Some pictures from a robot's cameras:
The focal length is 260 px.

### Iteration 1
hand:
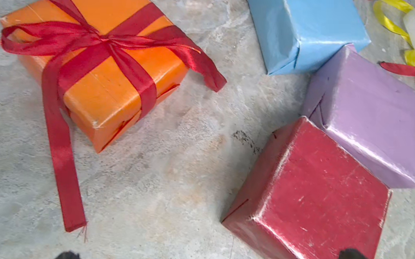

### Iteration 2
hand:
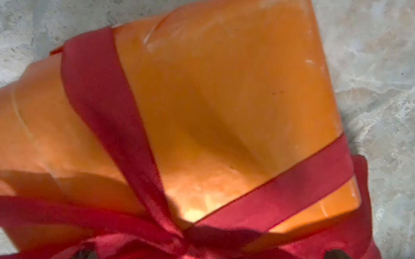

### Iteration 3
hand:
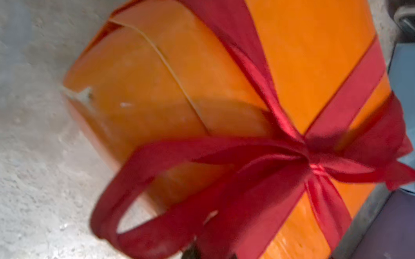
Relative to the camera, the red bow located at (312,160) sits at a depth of 11.2 cm.
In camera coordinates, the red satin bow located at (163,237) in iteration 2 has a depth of 9.9 cm.
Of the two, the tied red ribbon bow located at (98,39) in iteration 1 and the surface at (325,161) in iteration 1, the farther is the surface at (325,161) in iteration 1.
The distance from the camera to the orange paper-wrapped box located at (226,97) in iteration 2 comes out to 9.7 cm.
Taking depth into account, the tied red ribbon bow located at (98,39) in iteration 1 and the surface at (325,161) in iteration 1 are 26.1 cm apart.
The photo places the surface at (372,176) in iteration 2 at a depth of 21.8 cm.
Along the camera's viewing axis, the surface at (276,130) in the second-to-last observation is 10.3 cm out.
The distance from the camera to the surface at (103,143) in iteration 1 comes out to 27.2 cm.
